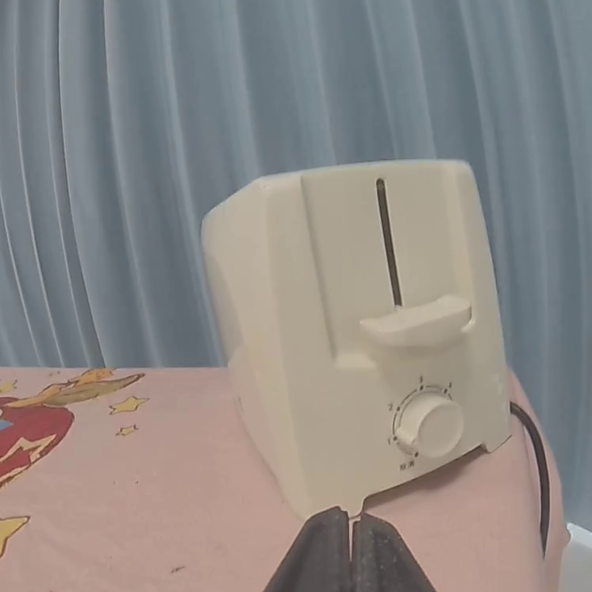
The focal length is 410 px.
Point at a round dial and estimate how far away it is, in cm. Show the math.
Pixel: (431, 422)
Edges: (421, 456), (438, 391)
Apparent size = sqrt((438 - 421)^2 + (456 - 391)^2) = 67 px
Real size: about 3.0 cm
Distance = focal length * real size / apparent size = 410 * 3.0 / 67 = 18.4 cm
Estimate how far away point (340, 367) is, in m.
0.172
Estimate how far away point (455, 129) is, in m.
0.773
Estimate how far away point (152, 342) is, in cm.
108.7
